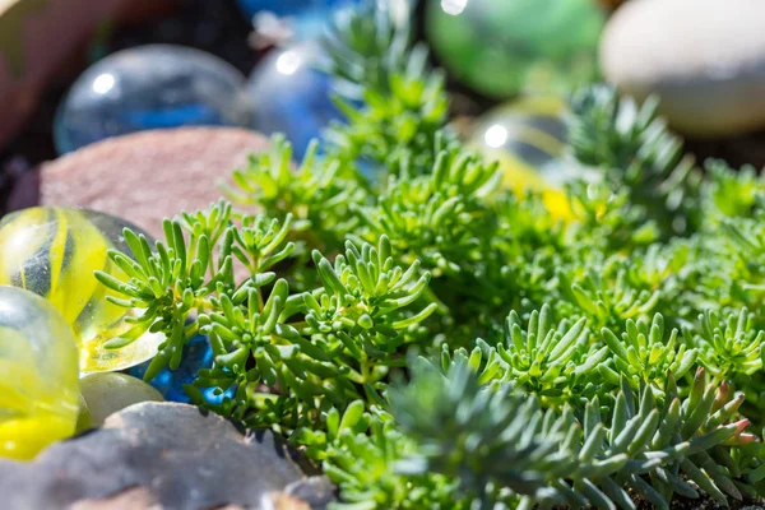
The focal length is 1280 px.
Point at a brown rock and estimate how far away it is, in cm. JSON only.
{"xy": [149, 174], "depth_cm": 16.8}
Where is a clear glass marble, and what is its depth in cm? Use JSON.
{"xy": [151, 96], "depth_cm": 18.6}
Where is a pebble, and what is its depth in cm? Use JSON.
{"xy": [114, 394], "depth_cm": 13.3}
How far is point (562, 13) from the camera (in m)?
0.212
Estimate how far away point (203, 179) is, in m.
0.167
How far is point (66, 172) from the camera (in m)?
0.167
